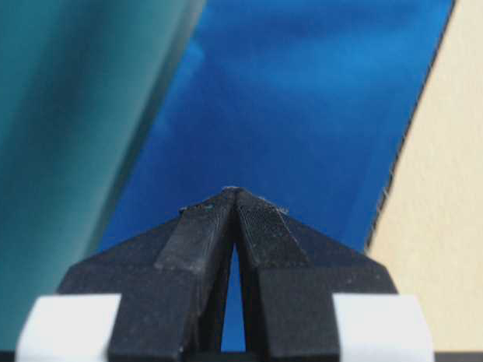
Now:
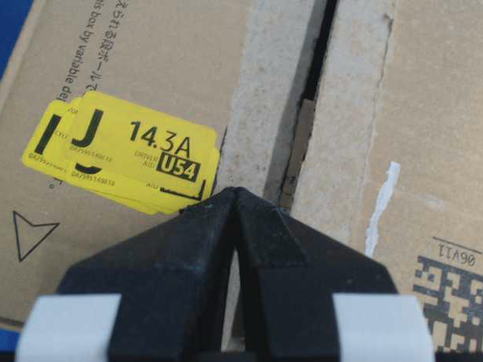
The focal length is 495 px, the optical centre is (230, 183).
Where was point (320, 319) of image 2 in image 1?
on the gripper
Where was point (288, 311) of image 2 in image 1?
on the gripper
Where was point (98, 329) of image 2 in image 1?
on the gripper
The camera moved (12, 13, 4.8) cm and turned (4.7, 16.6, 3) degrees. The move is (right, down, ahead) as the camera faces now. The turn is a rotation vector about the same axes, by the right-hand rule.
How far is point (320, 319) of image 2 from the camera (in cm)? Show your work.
Same point in image 1: it moves with the camera, so can't triangulate
Depth ≈ 6.8 cm
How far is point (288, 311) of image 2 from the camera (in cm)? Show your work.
Same point in image 1: it moves with the camera, so can't triangulate
Depth ≈ 7.0 cm
